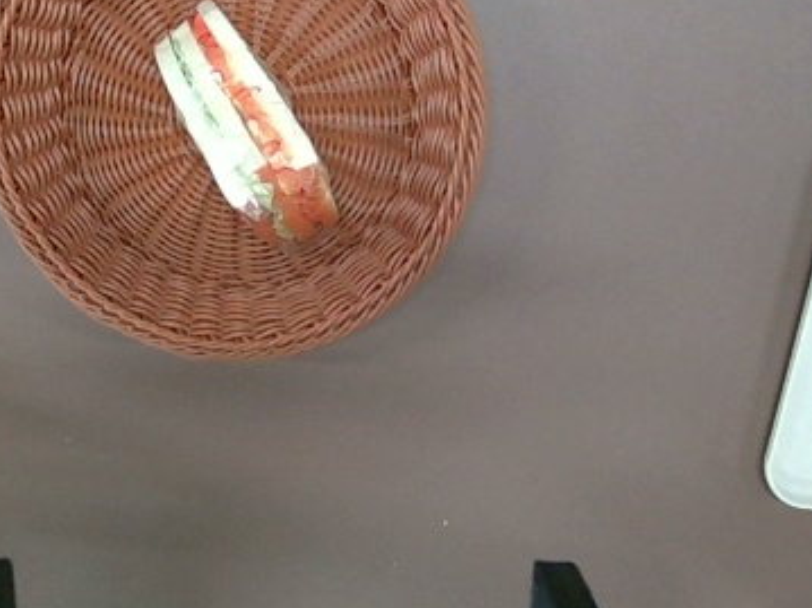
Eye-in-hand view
Going by the picture from the wrist, should the gripper shift up or shift down to point at the basket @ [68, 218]?
Answer: up
Going by the picture from the wrist, should the gripper shift up or shift down to point at the sandwich?
Answer: up
What's the sideways correction so the jaws line up with the sandwich? Round it.
Answer: left: 4 cm
What lateral correction lines the TCP up with the basket? Round it.
Answer: left: 16 cm
I need the approach-axis distance from the fingertips to the basket. Round it.
Answer: about 39 cm
